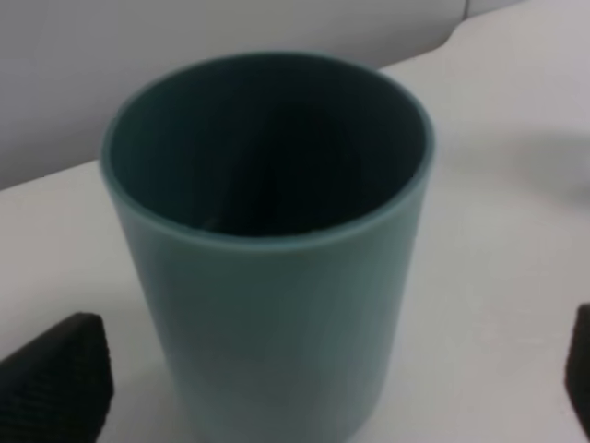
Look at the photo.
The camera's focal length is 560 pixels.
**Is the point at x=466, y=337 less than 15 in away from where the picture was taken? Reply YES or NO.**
YES

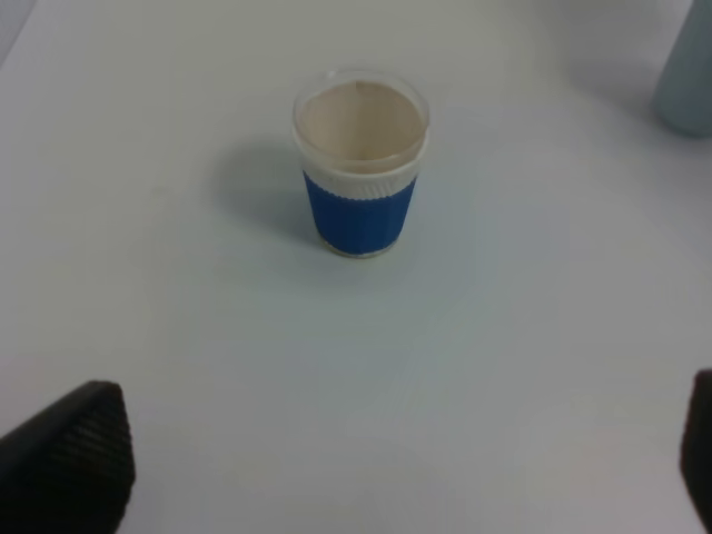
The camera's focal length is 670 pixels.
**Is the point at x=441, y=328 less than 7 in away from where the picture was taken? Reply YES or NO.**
NO

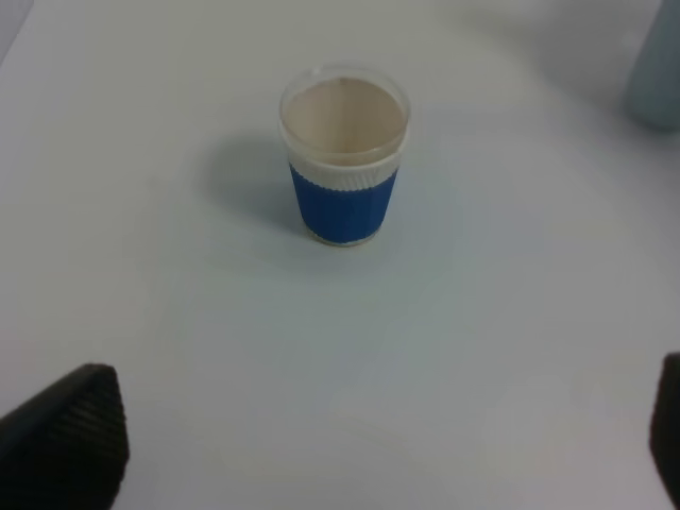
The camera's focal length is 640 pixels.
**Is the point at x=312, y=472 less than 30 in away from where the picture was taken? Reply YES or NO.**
YES

